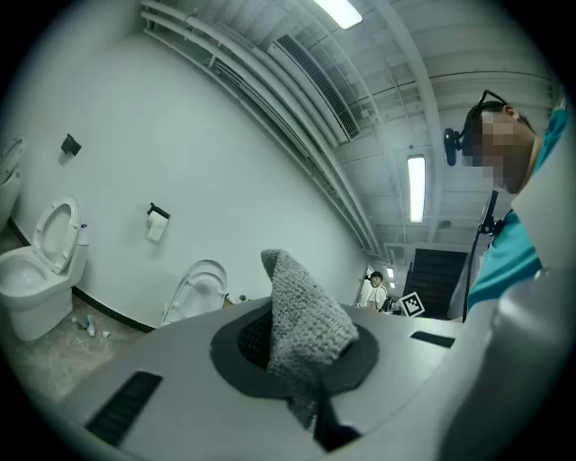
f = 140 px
The distance from the camera to pixel <358, 261> exceeds that to pixel <382, 196> by 1.38 metres.
The depth of pixel <248, 140> is 1.34 metres.
Of pixel <233, 164> and pixel <344, 161>, the camera is farther from pixel <344, 161>.
From the lens, pixel <319, 271> is about 2.23 metres away.
Pixel <382, 196> and pixel <344, 161> are 0.92 metres apart.
The segment joining pixel <233, 164> and pixel <164, 215> has a length of 0.81 metres.
Measured from the camera, pixel <164, 215> is 0.83 metres away.
The distance of pixel <319, 271> from pixel <248, 140> is about 2.19 metres.
